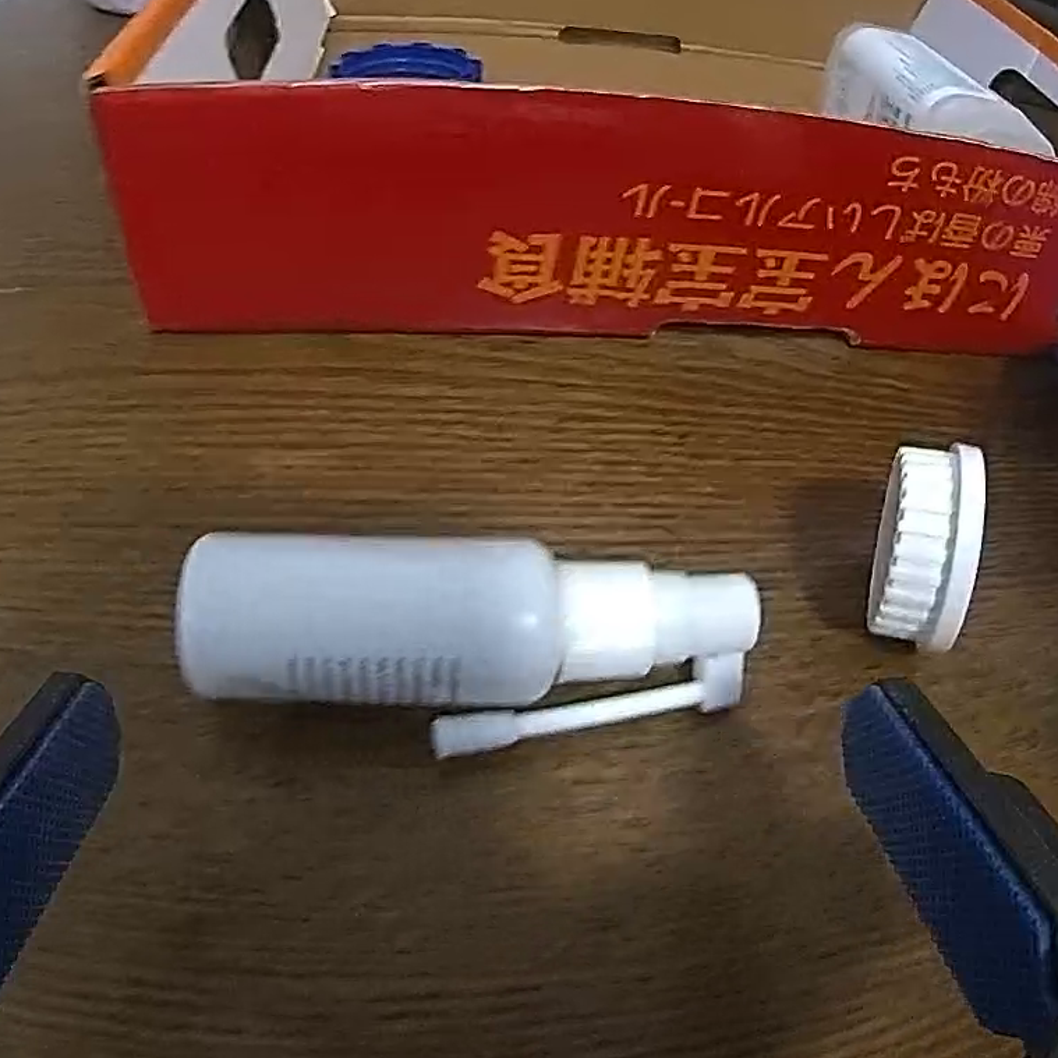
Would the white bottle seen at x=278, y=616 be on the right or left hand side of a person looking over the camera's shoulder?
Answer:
Left.
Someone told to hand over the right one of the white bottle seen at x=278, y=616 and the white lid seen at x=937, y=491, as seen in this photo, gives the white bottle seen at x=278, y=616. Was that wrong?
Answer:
Yes.
